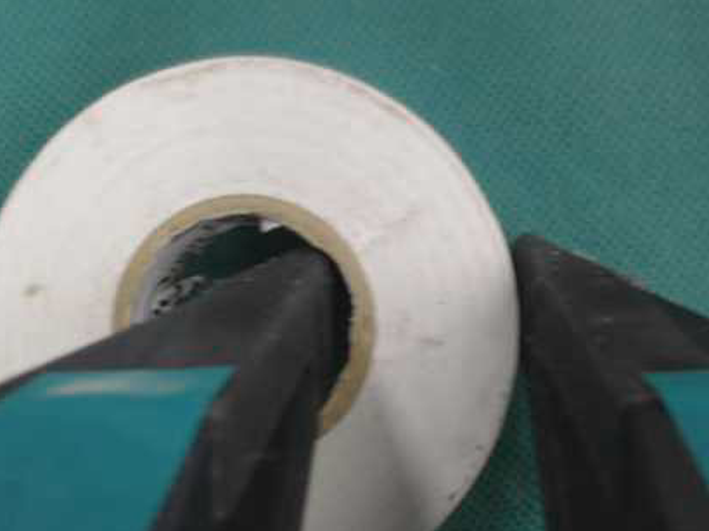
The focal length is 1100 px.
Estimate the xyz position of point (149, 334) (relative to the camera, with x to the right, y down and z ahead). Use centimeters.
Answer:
(-2.1, 0.7, 11.7)

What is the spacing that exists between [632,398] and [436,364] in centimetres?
4.6

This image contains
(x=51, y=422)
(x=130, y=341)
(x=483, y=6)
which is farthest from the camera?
(x=483, y=6)

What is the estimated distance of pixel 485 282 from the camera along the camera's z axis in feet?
0.475

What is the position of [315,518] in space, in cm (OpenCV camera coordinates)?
(-0.5, 3.3, 14.5)

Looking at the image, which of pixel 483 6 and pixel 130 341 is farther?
pixel 483 6

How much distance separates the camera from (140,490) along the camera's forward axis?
0.088m

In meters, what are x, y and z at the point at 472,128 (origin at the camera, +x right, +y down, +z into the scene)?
(0.018, -0.021, 0.165)

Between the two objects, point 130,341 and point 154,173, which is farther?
point 154,173

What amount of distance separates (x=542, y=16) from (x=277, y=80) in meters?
0.045

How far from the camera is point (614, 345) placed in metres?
0.114

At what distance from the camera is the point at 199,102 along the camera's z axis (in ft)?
0.474

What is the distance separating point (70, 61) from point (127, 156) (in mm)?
33

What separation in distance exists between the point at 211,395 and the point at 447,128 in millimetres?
77

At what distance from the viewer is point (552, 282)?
13.9 cm

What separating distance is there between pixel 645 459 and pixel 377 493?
5.9 centimetres

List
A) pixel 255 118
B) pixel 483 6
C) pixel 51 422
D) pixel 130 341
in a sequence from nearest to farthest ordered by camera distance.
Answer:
pixel 51 422
pixel 130 341
pixel 255 118
pixel 483 6

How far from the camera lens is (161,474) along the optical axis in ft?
0.295

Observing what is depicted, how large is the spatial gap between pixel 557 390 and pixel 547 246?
0.113 feet

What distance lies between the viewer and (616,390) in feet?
0.343

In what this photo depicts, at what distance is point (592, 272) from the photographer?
5.71 inches

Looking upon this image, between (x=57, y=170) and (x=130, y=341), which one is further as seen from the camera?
(x=57, y=170)

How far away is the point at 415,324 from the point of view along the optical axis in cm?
14.4
